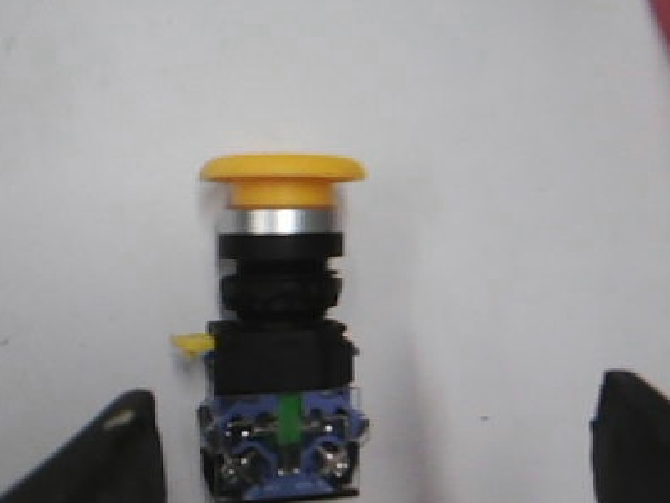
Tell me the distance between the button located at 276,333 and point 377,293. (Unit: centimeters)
4.5 cm
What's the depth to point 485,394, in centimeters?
22.4 cm
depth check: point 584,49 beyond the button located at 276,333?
yes
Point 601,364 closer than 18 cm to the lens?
no
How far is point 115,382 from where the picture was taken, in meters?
0.203 m
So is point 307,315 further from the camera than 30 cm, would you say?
no
